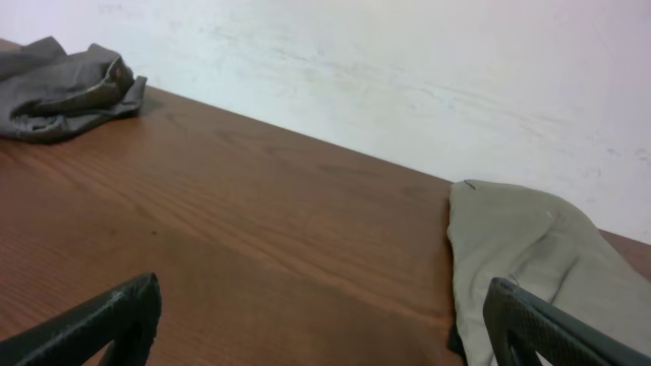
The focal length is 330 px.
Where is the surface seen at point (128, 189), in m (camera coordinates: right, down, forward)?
(-0.234, 0.010, 0.396)

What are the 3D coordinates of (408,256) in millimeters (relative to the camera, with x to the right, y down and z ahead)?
(103, 90, 394)

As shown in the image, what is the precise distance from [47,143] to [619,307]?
69.7cm

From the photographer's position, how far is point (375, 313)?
0.311 metres

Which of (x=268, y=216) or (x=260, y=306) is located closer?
(x=260, y=306)

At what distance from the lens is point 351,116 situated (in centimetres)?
61.0

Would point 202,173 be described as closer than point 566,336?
No

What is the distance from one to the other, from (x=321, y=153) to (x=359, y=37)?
206 millimetres

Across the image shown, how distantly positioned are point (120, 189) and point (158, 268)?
144 millimetres

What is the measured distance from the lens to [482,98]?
53.0 centimetres

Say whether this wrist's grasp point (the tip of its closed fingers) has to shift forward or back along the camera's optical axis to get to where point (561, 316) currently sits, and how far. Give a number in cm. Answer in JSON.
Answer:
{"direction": "back", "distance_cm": 2.5}

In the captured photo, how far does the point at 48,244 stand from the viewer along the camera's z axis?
0.303m

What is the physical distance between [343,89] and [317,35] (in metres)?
0.102

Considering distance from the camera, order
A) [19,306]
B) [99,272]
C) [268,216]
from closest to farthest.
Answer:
[19,306] → [99,272] → [268,216]

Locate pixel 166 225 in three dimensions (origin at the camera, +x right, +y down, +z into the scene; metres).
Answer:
(-0.169, 0.047, 0.356)

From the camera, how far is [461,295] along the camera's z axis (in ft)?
1.078

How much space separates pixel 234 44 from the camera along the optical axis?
0.620 m

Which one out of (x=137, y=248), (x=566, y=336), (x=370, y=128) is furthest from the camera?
(x=370, y=128)

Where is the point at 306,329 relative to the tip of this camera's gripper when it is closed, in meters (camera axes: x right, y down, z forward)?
(-0.013, 0.092, 0.186)

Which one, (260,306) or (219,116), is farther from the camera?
(219,116)

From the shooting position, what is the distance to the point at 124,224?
0.344 meters

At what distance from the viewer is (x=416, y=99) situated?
56.3 cm

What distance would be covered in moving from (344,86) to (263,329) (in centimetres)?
44.1

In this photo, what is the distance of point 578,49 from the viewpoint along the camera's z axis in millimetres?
467

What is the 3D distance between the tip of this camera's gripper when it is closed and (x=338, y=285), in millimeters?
249

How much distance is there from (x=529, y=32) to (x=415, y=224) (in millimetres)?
327

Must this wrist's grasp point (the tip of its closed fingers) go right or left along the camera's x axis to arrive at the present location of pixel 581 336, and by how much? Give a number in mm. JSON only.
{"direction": "right", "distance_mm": 50}
